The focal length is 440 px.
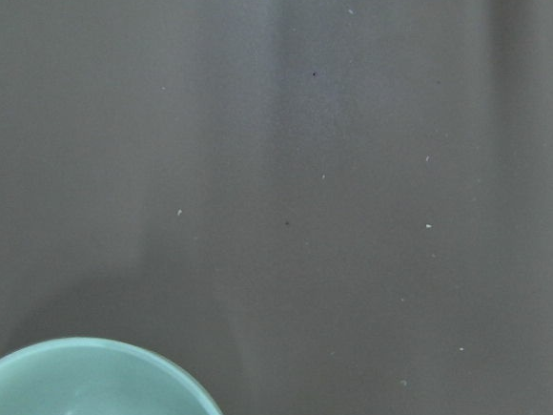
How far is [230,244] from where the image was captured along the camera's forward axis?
0.236 m

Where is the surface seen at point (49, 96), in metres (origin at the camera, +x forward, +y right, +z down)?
(0.253, -0.131, -0.064)

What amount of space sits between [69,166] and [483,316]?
0.237 m

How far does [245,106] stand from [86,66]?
0.096m

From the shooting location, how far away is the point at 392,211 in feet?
0.778

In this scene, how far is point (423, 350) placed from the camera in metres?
0.224

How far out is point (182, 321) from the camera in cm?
23.0

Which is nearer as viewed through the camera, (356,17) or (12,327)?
(12,327)

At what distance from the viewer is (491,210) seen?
0.236 metres

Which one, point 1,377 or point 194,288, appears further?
point 194,288

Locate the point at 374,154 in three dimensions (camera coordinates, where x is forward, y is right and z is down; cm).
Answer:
(24.3, 5.4, -2.9)

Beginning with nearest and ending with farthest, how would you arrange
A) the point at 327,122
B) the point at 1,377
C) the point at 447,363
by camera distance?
the point at 1,377, the point at 447,363, the point at 327,122

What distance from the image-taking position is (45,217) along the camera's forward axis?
242 mm

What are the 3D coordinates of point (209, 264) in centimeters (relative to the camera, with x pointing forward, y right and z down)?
(23.5, -3.6, 3.1)

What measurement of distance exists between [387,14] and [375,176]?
0.316 ft

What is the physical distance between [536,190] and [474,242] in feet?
0.147

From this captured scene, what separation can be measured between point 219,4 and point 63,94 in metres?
0.105

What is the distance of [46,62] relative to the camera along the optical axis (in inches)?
10.12

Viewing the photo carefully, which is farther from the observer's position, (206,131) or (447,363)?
(206,131)

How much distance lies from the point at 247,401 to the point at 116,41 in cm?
21.3

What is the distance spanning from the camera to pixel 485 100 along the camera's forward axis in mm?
246

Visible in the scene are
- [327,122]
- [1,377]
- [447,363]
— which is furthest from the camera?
[327,122]

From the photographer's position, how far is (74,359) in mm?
182
